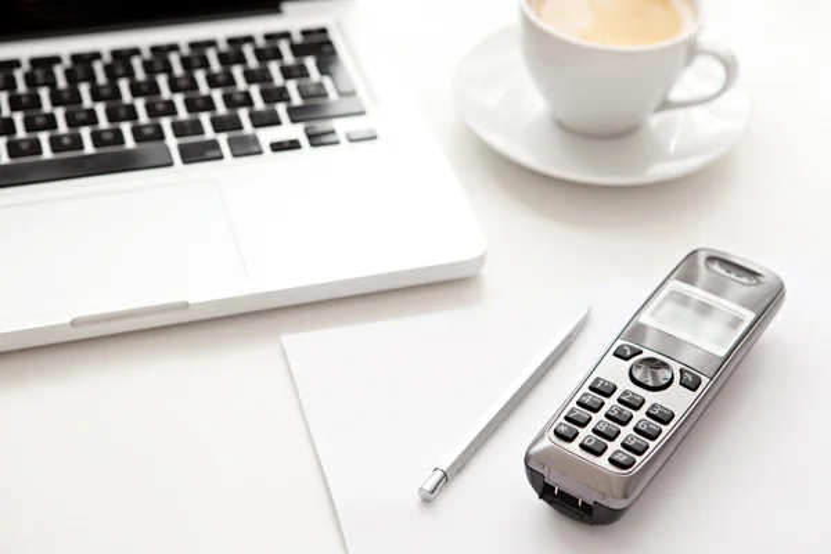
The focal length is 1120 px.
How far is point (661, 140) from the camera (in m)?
0.639
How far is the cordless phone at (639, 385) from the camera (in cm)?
46.7
